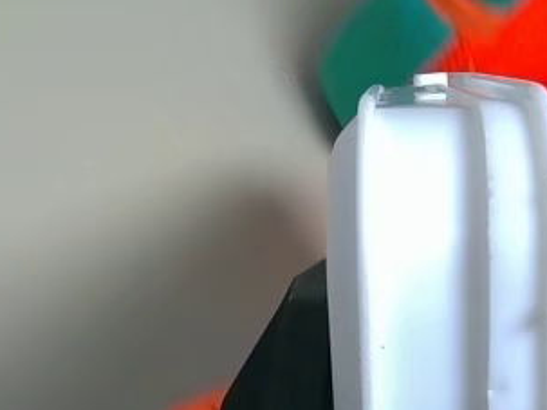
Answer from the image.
Ranking pixel x=338, y=4 and pixel x=369, y=259 by distance from the camera, which comes out farther?
Answer:
pixel x=338, y=4
What's the range from the camera to pixel x=517, y=396, in inches?
Answer:
2.7 inches
How much distance separates the camera from pixel x=508, y=212, in inches?
Answer:
2.7 inches
Camera-to-pixel x=522, y=241 range, in inches?
Answer:
2.6 inches
At what distance from the camera does pixel x=546, y=300 appear, in inches?
Answer:
2.6 inches
Please verify whether the lens is less than 2 inches from pixel x=493, y=251.
Answer:
nope
How far apart are pixel x=522, y=241 and pixel x=338, y=4 in real space, point to point, in inches?
Answer:
15.7 inches
